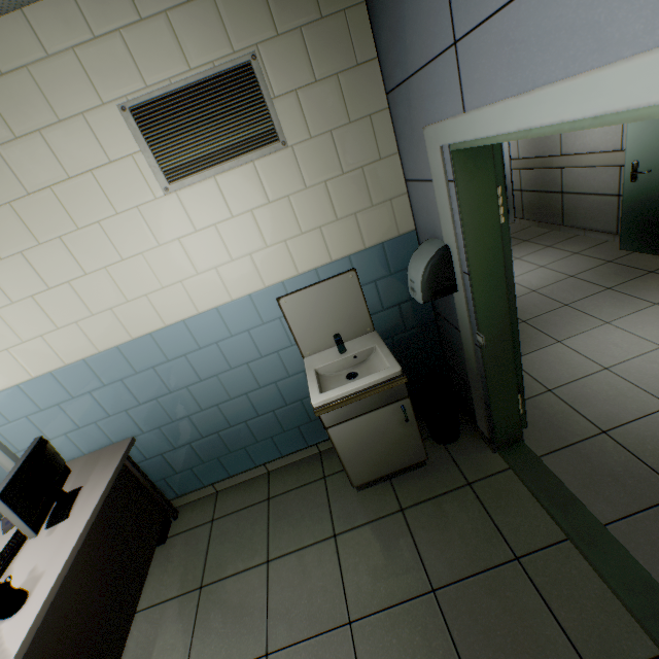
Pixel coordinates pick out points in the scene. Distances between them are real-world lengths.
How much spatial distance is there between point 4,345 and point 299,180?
2.23 metres

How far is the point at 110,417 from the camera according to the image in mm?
2541

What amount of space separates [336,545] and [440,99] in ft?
8.62

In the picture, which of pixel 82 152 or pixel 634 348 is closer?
pixel 82 152

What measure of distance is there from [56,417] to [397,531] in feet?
8.55

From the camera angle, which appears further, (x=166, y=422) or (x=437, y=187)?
(x=166, y=422)

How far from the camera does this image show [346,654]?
1.74 meters

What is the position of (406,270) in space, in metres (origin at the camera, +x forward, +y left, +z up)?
(2.42, -0.56, 0.43)

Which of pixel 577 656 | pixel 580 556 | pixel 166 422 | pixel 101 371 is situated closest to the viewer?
pixel 577 656

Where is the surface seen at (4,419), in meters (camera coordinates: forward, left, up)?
(2.41, 2.38, -0.66)

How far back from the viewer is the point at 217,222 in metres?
2.09

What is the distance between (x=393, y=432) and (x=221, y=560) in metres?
1.58

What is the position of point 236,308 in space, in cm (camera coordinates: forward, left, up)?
(234, 66, 15)

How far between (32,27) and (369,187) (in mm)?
1868

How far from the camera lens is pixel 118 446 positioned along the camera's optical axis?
2.56 metres

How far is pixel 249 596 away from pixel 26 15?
11.2ft

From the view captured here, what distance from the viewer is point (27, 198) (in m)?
1.88

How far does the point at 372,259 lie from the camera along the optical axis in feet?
7.70

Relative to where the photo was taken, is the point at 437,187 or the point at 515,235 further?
the point at 515,235

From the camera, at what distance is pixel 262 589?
215 centimetres

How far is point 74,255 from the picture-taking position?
204 cm

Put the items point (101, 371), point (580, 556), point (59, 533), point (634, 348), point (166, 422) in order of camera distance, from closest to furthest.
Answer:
point (580, 556), point (59, 533), point (101, 371), point (166, 422), point (634, 348)

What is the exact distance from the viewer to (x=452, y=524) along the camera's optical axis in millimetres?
2104
